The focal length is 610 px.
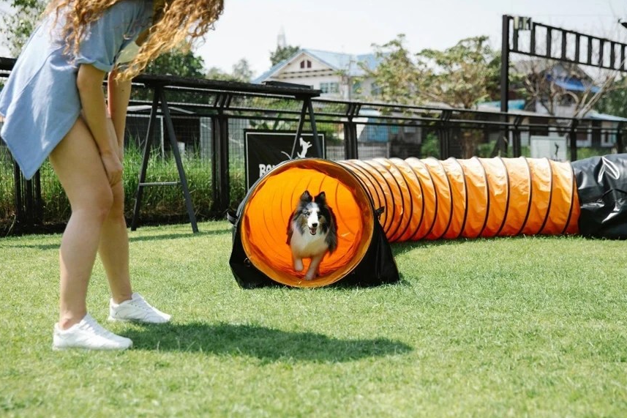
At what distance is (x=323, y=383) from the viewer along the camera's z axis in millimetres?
2299

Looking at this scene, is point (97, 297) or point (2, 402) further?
point (97, 297)

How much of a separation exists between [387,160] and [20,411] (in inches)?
206

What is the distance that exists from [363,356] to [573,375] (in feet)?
2.74

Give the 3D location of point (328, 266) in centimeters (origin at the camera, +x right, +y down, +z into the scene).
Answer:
(12, 48, 513)

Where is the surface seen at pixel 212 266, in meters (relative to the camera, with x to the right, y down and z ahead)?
(-0.81, 0.46, 4.93)

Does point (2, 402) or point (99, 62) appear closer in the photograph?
point (2, 402)

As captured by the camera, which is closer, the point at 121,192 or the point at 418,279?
the point at 121,192

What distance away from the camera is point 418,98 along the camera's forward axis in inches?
1313

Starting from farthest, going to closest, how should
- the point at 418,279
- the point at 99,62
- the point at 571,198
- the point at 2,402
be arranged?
the point at 571,198 → the point at 418,279 → the point at 99,62 → the point at 2,402

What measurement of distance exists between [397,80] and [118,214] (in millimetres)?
31606

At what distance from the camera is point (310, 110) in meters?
7.47

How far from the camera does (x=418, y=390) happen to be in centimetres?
223

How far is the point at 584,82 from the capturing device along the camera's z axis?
3571 cm

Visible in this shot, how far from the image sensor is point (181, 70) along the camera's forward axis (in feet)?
125

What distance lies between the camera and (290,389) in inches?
87.7

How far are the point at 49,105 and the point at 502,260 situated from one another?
3884 mm

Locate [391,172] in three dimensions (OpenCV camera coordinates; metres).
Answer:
(0.81, -0.38, 6.38)

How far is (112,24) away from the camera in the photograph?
8.36 feet

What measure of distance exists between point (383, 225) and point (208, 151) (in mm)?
3880

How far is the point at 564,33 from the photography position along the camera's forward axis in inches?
573

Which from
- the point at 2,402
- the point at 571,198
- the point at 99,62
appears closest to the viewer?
the point at 2,402

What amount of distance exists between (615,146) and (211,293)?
17407 millimetres
